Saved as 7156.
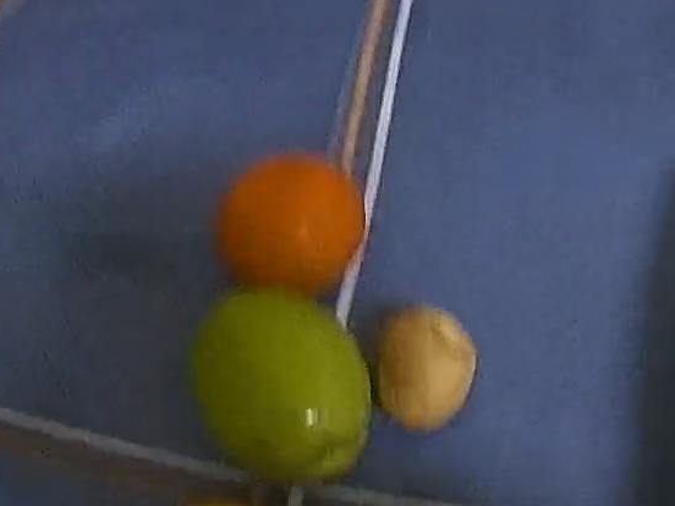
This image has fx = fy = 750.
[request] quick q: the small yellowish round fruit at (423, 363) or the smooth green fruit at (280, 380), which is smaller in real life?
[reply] the small yellowish round fruit
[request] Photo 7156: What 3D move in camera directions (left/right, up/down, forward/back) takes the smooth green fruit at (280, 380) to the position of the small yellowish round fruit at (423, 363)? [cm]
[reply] right by 3 centimetres, then up by 0 centimetres, then forward by 1 centimetre
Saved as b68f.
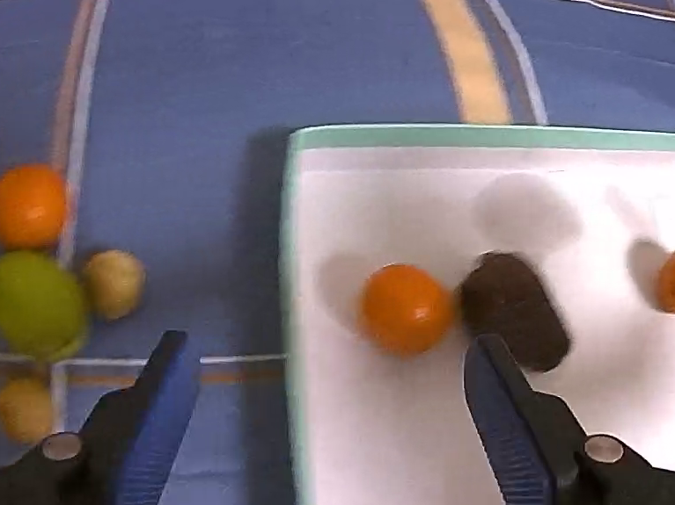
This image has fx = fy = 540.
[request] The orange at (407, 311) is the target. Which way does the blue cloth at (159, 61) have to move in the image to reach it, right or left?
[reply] right
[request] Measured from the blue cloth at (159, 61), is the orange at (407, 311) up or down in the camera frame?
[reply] down
